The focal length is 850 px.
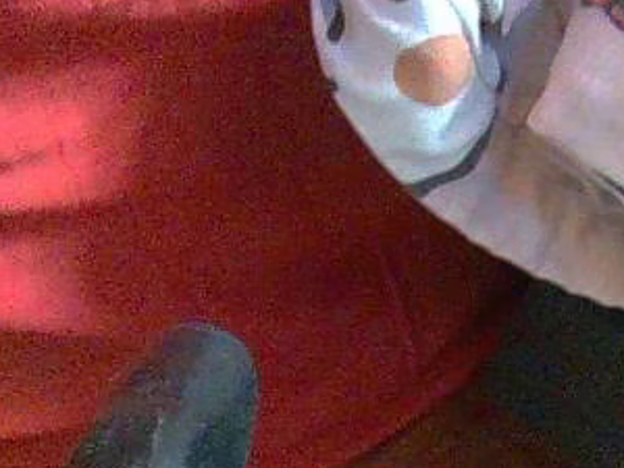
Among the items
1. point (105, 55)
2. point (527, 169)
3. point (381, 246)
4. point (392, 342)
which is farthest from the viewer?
point (392, 342)

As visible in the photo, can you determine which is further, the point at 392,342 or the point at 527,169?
the point at 392,342

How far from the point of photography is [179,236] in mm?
359

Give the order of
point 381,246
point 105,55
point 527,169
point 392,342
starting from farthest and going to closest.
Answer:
point 392,342
point 381,246
point 527,169
point 105,55

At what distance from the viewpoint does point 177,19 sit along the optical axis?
0.273 meters

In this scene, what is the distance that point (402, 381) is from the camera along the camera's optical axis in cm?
58.2

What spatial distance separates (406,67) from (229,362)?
0.678 feet

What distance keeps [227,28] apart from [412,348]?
0.330 meters

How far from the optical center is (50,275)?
1.070ft

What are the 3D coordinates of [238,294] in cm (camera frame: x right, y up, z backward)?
(-3.7, -3.0, -41.6)

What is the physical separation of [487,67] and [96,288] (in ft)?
0.577

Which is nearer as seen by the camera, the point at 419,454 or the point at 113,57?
the point at 113,57

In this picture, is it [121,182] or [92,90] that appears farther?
[121,182]

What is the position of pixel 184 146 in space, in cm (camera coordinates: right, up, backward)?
(-4.9, 3.2, -32.6)

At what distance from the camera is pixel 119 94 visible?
285mm

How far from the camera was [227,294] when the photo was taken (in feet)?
1.346

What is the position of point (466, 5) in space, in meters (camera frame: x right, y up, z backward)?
(0.050, 0.075, -0.279)

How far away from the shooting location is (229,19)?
0.952ft

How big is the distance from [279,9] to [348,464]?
405mm

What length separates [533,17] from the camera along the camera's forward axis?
1.016 feet

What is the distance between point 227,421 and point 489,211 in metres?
0.262

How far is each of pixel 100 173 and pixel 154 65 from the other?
0.048 metres

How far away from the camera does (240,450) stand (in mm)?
90
